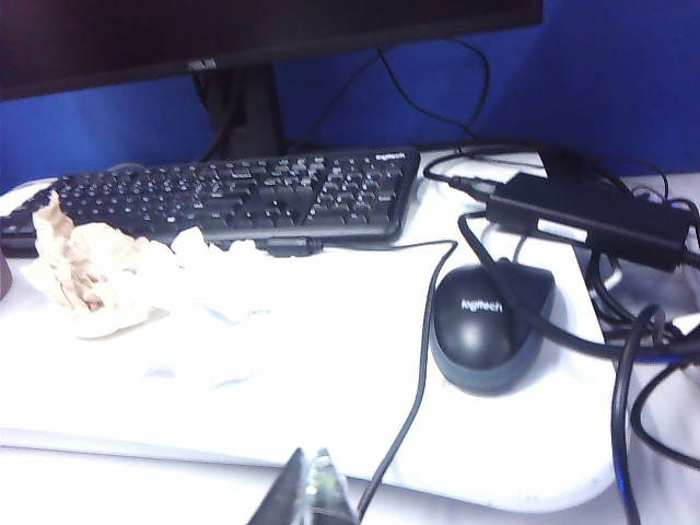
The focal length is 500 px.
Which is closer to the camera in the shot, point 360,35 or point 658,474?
point 658,474

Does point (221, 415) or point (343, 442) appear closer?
point (343, 442)

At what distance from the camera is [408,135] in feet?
2.04

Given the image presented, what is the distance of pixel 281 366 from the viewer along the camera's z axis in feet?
0.94

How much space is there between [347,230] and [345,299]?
8.0 centimetres

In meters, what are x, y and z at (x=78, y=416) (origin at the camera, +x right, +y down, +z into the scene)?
(-0.155, 0.087, 0.279)

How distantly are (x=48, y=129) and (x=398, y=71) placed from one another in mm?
515

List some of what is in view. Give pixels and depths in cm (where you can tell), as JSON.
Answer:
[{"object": "power brick", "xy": [591, 213], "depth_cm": 34.4}, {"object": "overexposed white paper ball", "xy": [214, 301]}, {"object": "tan paper ball", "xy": [81, 269], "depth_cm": 35.0}, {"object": "black mouse", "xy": [480, 322], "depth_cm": 23.9}]

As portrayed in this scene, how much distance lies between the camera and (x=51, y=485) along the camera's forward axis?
29.9 cm

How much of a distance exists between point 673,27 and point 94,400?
2.014ft

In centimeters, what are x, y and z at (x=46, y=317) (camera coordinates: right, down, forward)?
(-23.6, 4.3, 38.1)

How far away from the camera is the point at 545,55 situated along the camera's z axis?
545 mm

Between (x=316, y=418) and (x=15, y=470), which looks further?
(x=15, y=470)

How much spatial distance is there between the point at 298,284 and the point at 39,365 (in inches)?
6.93

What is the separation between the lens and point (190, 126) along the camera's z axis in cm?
67.0

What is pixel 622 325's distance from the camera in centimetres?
33.3

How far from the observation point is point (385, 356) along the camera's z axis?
28.1 cm

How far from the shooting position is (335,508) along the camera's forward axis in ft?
0.26
